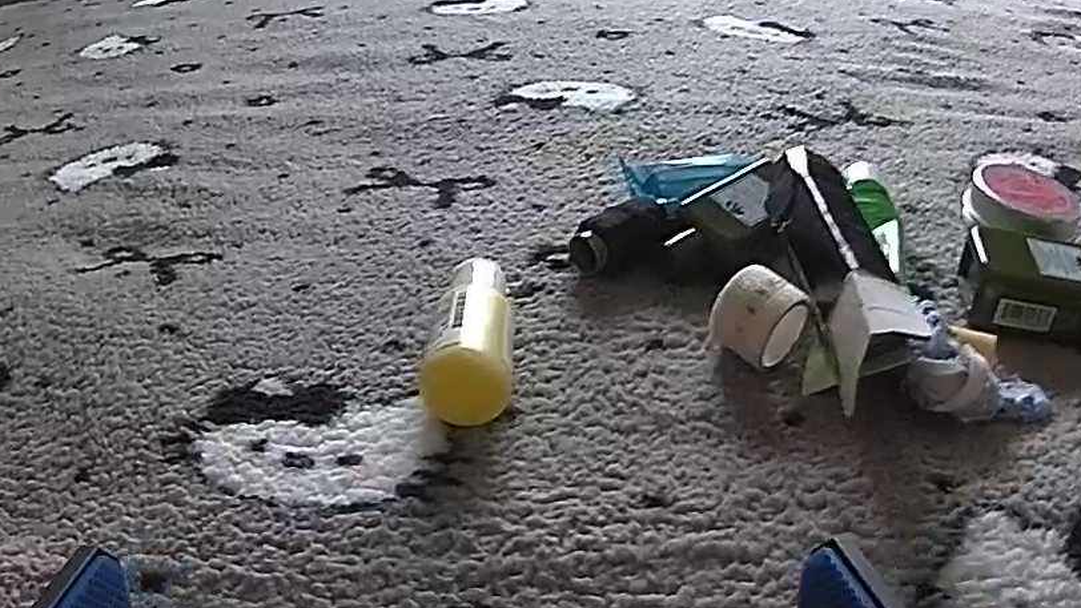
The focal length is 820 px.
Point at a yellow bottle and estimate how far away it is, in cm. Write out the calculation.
Location: (471, 342)
Opposite edges: (429, 343), (511, 343)
Size in the image = 511 − 429 = 82 px
Physical size ≈ 2.8 cm
Depth = focal length × physical size / size in the image = 820 × 2.8 / 82 = 28.0 cm
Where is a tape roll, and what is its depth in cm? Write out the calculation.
Location: (762, 318)
Opposite edges: (739, 358), (781, 275)
Size in the image = √((781 − 739)² + (358 − 275)²) = 93 px
Physical size ≈ 3.4 cm
Depth = focal length × physical size / size in the image = 820 × 3.4 / 93 = 30.0 cm
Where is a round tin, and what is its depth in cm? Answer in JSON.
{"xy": [1021, 190], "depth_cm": 35.7}
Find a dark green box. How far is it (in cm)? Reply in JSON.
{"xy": [1040, 288], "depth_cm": 28.9}
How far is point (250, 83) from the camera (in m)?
0.60
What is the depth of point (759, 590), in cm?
21.7
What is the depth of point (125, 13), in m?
0.83
